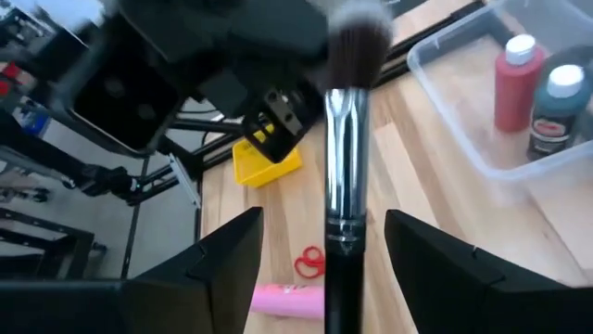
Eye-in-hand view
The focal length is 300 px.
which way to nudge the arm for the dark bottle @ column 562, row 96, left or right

right

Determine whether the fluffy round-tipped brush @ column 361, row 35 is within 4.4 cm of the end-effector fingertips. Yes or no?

no

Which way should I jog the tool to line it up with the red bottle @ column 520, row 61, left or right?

right

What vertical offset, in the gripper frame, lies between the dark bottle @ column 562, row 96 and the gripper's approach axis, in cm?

up 1.6 cm

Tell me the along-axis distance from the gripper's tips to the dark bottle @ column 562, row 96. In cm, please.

approx. 24.0 cm

